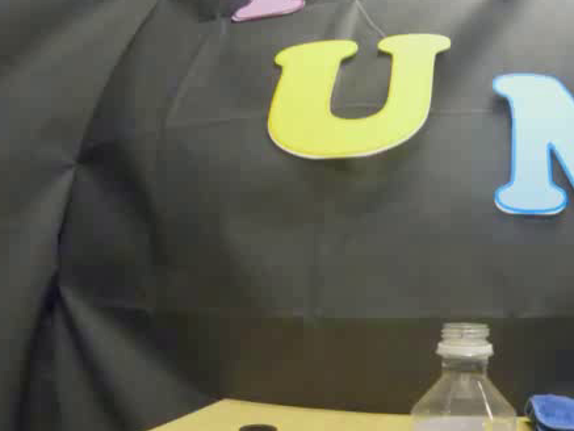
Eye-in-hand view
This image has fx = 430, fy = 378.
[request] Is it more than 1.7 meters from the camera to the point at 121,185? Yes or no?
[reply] no
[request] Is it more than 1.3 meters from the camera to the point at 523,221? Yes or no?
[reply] no
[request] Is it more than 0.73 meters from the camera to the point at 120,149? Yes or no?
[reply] yes
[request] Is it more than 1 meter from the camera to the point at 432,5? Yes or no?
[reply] no
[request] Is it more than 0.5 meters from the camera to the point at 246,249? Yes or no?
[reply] yes
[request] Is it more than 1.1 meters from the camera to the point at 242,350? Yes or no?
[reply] no
